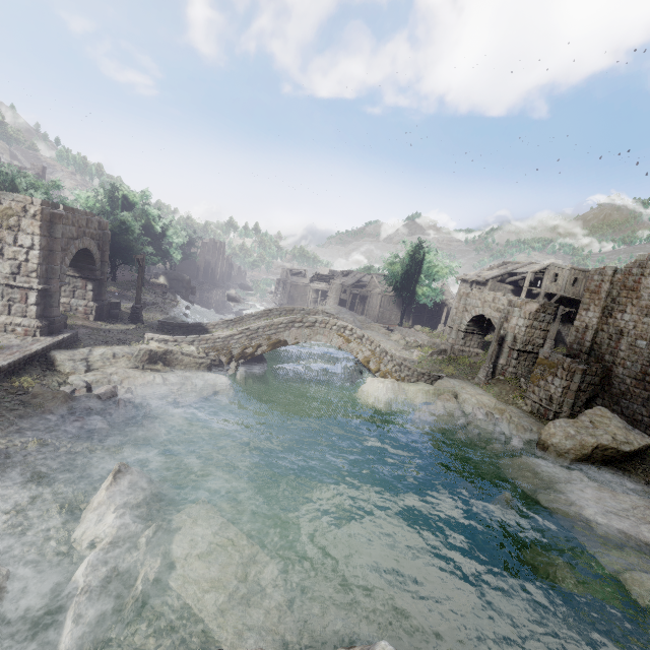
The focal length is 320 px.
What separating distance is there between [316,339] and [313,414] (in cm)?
487

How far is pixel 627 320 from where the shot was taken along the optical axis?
1802 centimetres

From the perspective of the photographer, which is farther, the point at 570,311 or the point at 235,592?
the point at 570,311

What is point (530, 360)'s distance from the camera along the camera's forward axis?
24.6m

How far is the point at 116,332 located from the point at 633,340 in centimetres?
2925

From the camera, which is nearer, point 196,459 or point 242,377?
point 196,459

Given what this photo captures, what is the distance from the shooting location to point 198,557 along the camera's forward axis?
26.2ft

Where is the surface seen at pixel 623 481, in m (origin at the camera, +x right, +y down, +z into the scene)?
(12.54, 6.60, 13.67)

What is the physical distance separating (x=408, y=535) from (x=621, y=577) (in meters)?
5.89

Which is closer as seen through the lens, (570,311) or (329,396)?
(329,396)

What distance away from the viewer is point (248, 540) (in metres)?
8.71

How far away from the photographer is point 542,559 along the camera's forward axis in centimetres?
974

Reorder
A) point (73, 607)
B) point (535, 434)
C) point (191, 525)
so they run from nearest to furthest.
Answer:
point (73, 607)
point (191, 525)
point (535, 434)

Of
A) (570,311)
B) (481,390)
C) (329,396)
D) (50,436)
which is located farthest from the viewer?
(570,311)

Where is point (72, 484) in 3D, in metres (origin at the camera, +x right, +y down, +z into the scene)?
(-6.79, 4.30, 8.74)

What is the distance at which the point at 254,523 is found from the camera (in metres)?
9.77

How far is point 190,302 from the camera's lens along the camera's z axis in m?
48.3

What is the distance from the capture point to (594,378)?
18.6 metres

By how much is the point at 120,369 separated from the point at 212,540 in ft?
32.1

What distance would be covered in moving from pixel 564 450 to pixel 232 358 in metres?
17.5

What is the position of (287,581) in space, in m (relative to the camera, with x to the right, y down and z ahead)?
(-0.94, 6.49, 8.23)

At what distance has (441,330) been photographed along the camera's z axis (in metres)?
44.4

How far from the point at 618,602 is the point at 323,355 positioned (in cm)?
2480
